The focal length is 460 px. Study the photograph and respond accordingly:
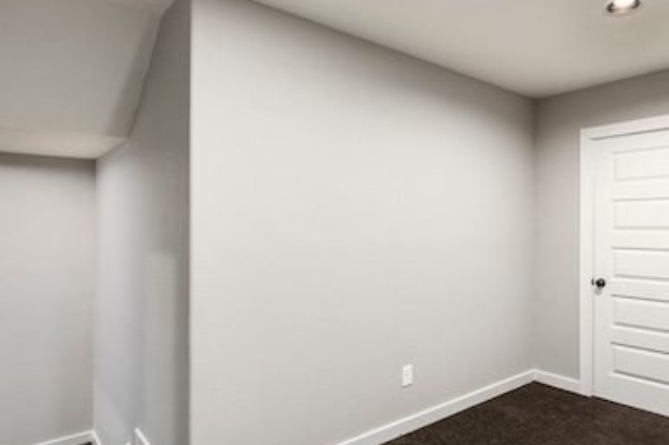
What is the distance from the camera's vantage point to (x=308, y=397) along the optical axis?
2.53m

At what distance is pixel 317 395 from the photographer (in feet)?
8.41

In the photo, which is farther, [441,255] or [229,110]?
[441,255]

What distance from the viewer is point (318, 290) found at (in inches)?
101

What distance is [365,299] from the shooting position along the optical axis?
276cm

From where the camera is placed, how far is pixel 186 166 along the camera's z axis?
2.31 m

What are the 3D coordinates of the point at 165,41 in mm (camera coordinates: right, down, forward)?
(-858, -959, 2628)

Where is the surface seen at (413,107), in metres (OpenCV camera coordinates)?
(0.54, -0.77, 2.99)

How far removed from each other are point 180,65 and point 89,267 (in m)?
2.84

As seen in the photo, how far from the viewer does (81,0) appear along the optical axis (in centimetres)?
251

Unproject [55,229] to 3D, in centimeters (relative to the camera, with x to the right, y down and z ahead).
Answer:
(-234, 7, 445)

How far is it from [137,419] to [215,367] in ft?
3.97

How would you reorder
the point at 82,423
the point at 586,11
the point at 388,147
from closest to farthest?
the point at 586,11 < the point at 388,147 < the point at 82,423

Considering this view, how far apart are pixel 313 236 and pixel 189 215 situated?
0.63 meters

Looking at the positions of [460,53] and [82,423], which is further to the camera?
[82,423]

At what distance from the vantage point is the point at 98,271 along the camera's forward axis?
4.42 meters

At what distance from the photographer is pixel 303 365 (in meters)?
2.52

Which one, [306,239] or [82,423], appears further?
[82,423]

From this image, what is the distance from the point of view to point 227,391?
91.0 inches

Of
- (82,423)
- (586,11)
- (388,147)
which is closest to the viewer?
(586,11)

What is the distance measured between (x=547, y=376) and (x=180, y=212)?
3.13 m

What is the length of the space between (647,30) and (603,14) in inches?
15.0

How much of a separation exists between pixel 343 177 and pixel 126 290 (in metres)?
1.82
